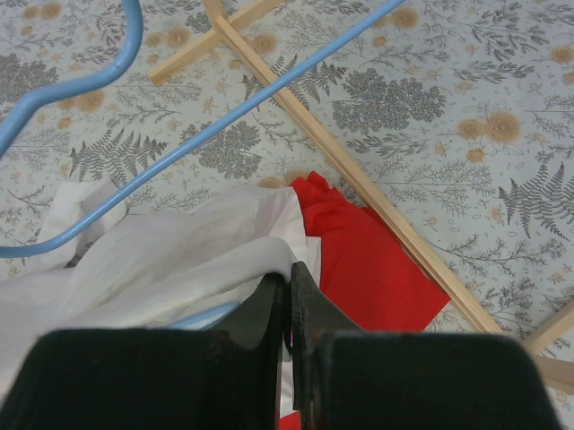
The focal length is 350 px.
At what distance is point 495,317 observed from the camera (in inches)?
15.92

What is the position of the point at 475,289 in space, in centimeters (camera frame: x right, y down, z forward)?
(22.1, 8.4, 41.5)

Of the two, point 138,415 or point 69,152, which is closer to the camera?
point 138,415

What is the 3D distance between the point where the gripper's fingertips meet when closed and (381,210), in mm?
292

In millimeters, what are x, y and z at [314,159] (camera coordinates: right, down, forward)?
(33, -83, 484)

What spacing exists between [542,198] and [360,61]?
307 millimetres

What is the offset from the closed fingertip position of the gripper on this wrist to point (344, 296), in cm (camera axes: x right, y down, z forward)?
(6.5, 7.3, 26.2)

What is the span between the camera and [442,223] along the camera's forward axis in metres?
0.440

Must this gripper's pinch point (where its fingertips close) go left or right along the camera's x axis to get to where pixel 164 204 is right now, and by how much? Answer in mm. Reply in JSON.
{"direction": "left", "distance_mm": 176}

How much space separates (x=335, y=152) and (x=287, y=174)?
79mm

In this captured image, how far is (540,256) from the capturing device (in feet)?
1.366

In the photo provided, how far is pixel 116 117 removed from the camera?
0.543 meters

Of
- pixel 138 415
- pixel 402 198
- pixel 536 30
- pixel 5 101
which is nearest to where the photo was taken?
pixel 138 415

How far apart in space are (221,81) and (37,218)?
0.342 meters

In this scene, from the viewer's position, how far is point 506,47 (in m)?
0.495

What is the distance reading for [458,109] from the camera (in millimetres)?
478

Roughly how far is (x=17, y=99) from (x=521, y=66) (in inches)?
30.80

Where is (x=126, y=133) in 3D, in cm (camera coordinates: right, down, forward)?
(-24.9, -13.0, 53.2)

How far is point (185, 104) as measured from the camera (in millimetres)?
534

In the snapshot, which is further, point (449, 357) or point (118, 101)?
point (118, 101)

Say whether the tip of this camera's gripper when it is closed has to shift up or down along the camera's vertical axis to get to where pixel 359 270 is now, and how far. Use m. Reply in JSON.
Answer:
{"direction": "down", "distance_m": 0.042}

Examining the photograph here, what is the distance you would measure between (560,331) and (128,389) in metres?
0.470

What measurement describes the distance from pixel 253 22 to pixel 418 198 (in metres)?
0.381

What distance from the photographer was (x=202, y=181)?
495 mm

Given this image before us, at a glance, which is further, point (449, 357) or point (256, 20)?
point (256, 20)

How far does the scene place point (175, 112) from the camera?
1.747 ft

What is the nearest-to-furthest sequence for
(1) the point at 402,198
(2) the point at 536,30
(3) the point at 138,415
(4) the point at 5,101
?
(3) the point at 138,415 → (1) the point at 402,198 → (2) the point at 536,30 → (4) the point at 5,101
